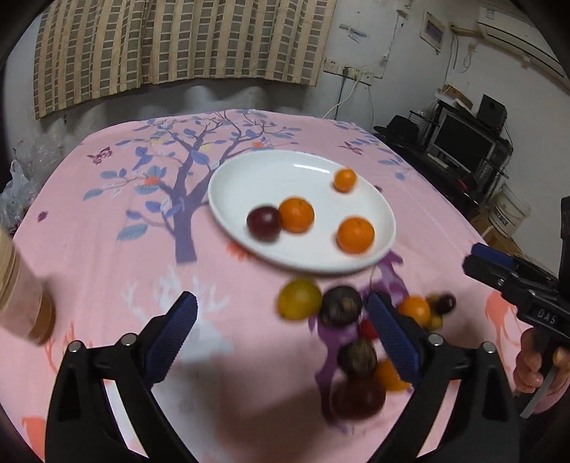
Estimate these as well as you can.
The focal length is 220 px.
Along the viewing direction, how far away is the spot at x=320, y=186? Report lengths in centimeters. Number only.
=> 35.9
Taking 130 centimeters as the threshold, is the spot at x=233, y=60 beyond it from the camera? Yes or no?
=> No
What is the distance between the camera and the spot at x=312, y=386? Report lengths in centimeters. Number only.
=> 15.0
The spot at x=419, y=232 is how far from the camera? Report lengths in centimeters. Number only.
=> 31.9
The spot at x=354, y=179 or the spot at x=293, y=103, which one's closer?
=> spot at x=354, y=179
